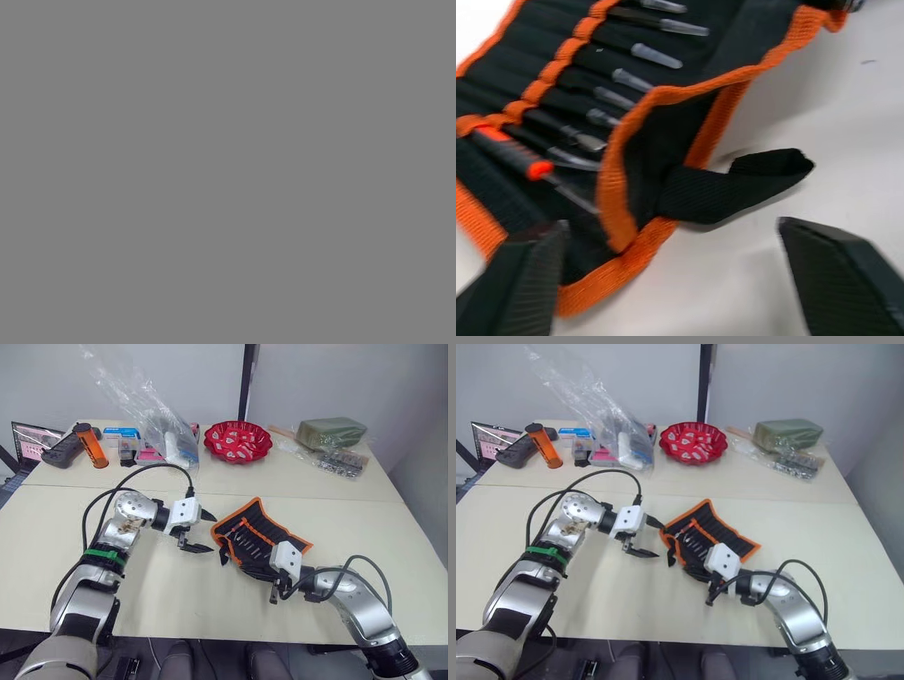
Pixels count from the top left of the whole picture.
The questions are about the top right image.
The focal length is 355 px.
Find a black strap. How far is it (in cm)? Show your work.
Position in the image: (733, 183)
Opposite edges: (658, 202), (808, 175)
Size in pixels = sqrt((808 - 658)^2 + (202 - 175)^2) = 152 px
Physical size ≈ 5.2 cm
Depth = focal length * physical size / size in pixels = 355 * 5.2 / 152 = 12.1 cm
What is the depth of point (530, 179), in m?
0.134
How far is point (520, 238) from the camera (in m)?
0.078
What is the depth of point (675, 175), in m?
0.124
